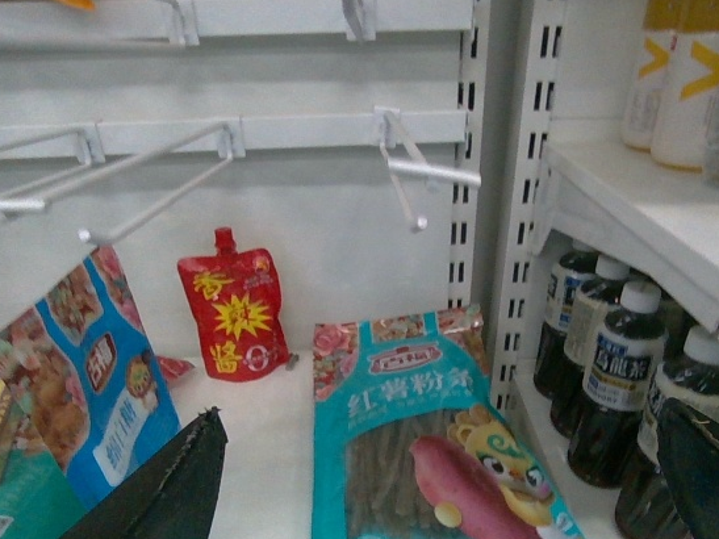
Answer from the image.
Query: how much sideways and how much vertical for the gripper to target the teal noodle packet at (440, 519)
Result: Right 1.1 inches, then down 9.7 inches
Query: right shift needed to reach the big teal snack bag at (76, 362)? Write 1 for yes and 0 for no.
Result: 0
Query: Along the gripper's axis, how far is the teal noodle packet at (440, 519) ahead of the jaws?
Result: 6.8 inches
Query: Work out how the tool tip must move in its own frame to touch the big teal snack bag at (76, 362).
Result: Left 7.5 inches, then down 4.4 inches, then forward 7.0 inches
